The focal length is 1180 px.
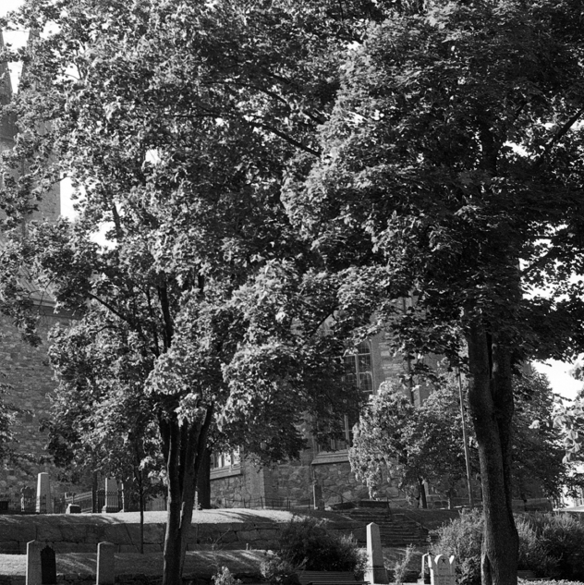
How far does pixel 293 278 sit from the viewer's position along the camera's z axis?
17493mm

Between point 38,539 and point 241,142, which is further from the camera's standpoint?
point 38,539

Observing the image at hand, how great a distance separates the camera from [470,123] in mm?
15974

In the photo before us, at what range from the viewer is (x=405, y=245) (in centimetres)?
1551

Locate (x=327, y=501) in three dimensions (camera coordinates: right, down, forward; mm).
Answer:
(1793, 10659, 61286)

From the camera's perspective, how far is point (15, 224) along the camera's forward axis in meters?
25.9

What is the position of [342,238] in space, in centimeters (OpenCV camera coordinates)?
(71, -76, 1679)

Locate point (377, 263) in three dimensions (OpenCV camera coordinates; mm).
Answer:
(1206, -410, 16768)

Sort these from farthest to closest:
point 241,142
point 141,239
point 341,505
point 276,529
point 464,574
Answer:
point 341,505
point 276,529
point 464,574
point 141,239
point 241,142

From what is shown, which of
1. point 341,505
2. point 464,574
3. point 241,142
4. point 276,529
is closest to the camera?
point 241,142

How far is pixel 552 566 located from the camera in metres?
29.9

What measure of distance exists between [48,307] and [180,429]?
34634 mm

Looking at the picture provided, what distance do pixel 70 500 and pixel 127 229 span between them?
26593 mm

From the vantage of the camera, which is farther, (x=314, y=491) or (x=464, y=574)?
(x=314, y=491)

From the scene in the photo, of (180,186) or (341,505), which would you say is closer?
(180,186)

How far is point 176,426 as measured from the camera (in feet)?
88.2

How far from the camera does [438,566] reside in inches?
680

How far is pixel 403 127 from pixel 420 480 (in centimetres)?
3812

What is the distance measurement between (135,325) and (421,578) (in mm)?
9398

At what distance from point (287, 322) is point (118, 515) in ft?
68.3

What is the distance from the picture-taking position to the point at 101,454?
118 ft

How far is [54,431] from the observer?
34741mm

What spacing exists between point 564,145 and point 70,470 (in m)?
31.4
